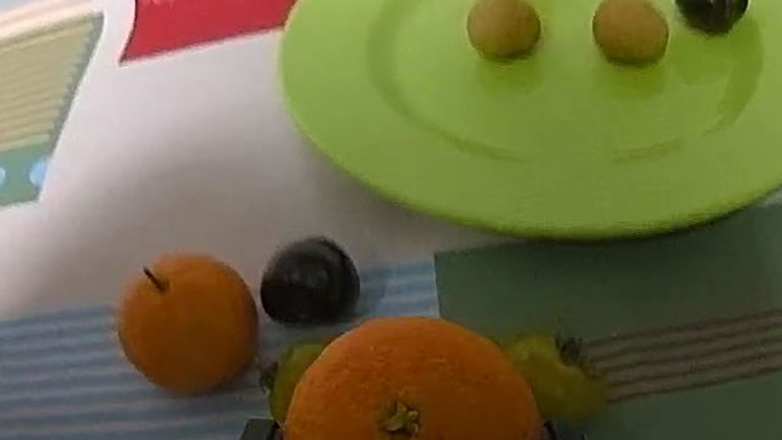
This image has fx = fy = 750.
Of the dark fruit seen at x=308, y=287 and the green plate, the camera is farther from the green plate.
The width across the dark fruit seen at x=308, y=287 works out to 0.028 m.
